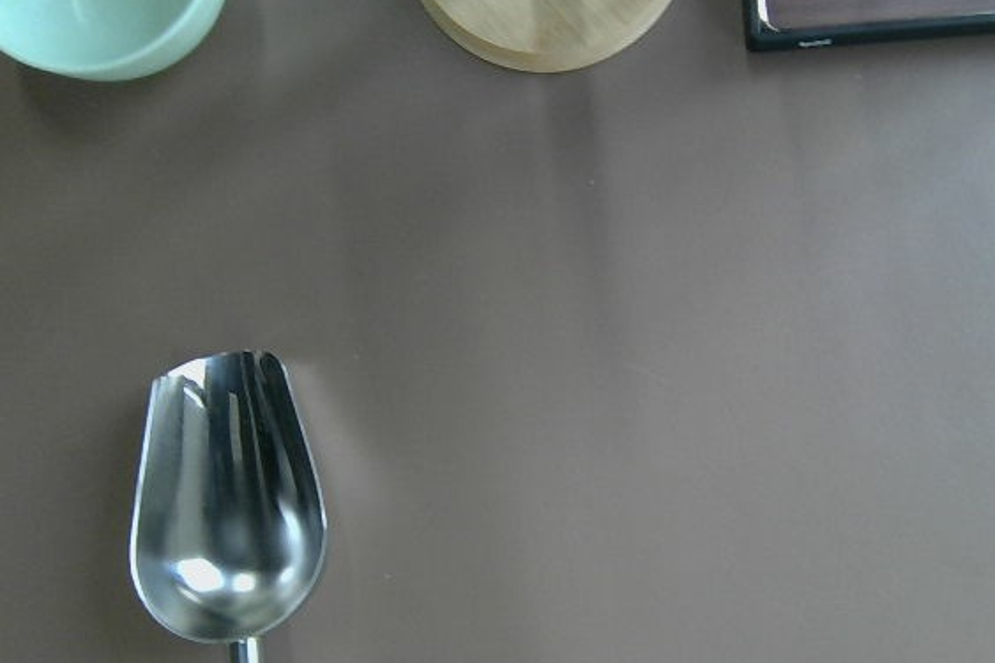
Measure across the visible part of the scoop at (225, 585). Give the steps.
Physical span: about 8.4 cm
Endpoints: (132, 577), (308, 594)
Span in pixels = sqrt((308 - 132)^2 + (594 - 577)^2) = 177 px
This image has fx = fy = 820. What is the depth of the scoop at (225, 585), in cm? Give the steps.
Distance = focal length * physical span / span in pixels = 820 * 8.4 / 177 = 38.9 cm
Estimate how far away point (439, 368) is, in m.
0.433
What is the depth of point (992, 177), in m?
0.423
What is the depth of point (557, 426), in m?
0.431
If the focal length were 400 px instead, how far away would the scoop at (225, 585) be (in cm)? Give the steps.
Distance = focal length * physical span / span in pixels = 400 * 8.4 / 177 = 19.0 cm
